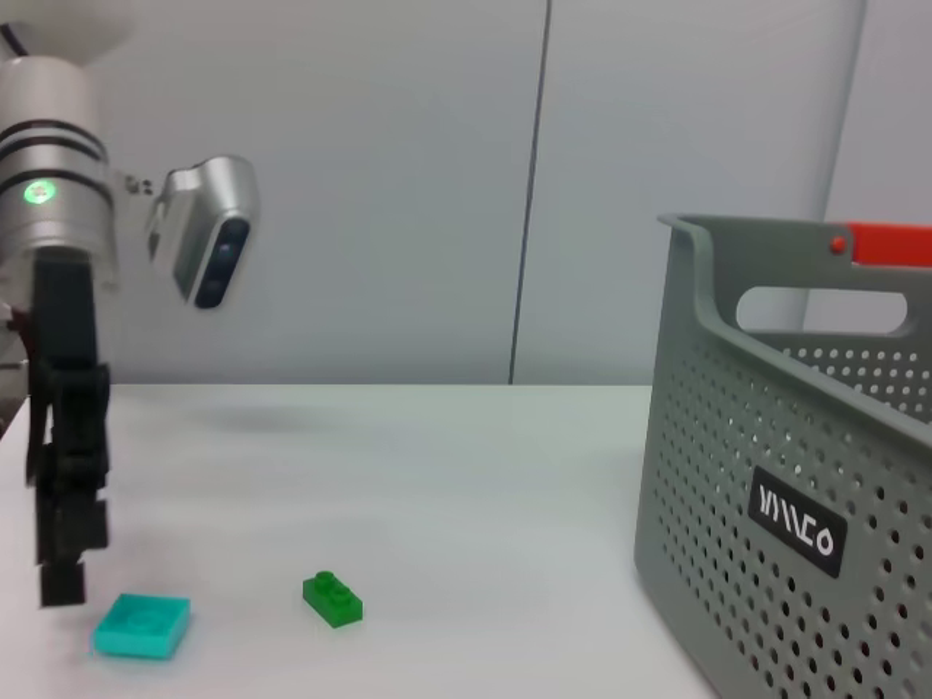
which way should the black label move sideways to be horizontally centered in the image? one word please.
left

To get to the blue block seen at <143, 626>, must the green block seen at <328, 596> move right or left in the picture?
left

Image-space vertical direction needed to move the blue block seen at <143, 626> onto the black label: up or down?
up

If the gripper fingers can only open to 3.5 cm, is the green block seen at <328, 596> narrow enough to fit between them? (Y/N)
Y

